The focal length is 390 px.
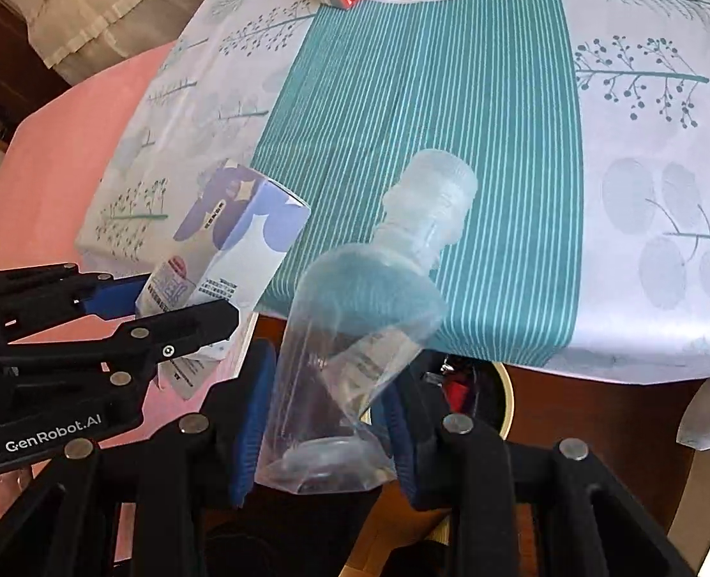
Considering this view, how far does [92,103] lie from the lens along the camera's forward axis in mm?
818

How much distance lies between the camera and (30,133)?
1.098 meters

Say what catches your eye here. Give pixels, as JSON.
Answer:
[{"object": "clear plastic bottle", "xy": [371, 313]}]

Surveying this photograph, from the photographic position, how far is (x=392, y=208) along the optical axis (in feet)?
0.423

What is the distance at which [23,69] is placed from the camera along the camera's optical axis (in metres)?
1.856

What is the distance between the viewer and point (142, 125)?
36.8 cm

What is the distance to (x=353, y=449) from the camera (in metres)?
0.105

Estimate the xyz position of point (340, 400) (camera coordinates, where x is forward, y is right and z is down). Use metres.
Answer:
(0.106, -0.004, 0.031)

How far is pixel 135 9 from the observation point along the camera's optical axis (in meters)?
1.099

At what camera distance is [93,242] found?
33.9 cm

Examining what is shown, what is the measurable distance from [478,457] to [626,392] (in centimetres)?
80.1

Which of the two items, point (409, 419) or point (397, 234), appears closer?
point (409, 419)

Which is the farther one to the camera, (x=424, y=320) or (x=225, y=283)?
(x=225, y=283)

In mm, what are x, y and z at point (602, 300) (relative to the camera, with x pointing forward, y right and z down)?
(160, 117, 9)

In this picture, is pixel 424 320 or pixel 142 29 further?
pixel 142 29

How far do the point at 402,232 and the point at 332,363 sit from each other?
47mm

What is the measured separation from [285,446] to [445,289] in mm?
116

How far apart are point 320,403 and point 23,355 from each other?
0.104 meters
